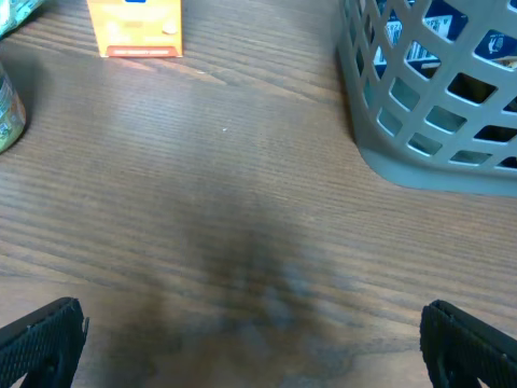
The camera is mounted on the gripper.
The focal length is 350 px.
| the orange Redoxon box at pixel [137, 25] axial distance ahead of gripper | 0.230 meters |
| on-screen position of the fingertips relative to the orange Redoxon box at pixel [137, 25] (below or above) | Below |
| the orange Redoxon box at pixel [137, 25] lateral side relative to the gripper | Left |
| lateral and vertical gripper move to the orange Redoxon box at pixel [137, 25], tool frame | 0.089 meters to the left and 0.071 meters up |
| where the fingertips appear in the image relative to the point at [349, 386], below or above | Above |
